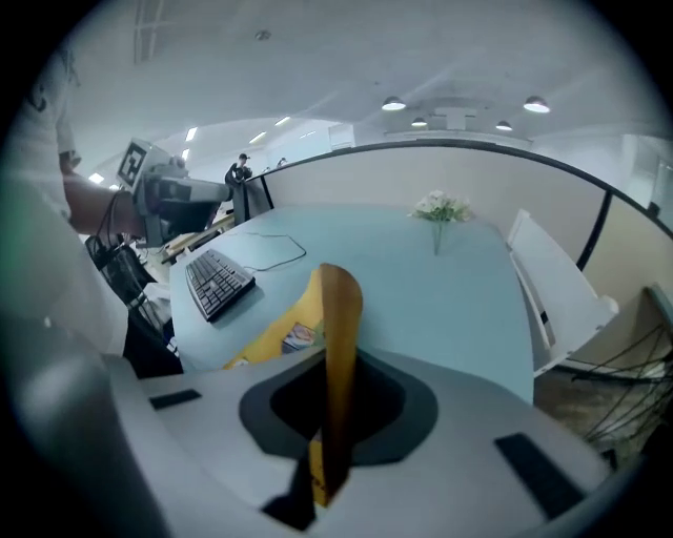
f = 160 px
1. What depth does the camera see the spot at pixel (476, 236) at (cm)? No need to be exact. Answer in JSON.
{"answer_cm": 37}
2. What margin of depth does the spot at pixel (274, 242) have over the spot at pixel (365, 261) (cm)? No need to be exact. Answer in JSON.
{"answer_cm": 17}
3. From the camera, how far is the spot at pixel (464, 245) (cm)? No need to be exact. Answer in JSON.
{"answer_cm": 35}
4. Distance, the spot at pixel (262, 265) to the spot at pixel (365, 261) (cm)? No need to be exact. Answer in JSON.
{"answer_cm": 28}
5. Quick one: depth of the spot at pixel (259, 269) (cm)? No need to be exact. Answer in JSON.
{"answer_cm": 40}
6. How far from the camera would you say the spot at pixel (353, 131) is (cm)? No need to be exact. Answer in JSON.
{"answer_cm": 413}
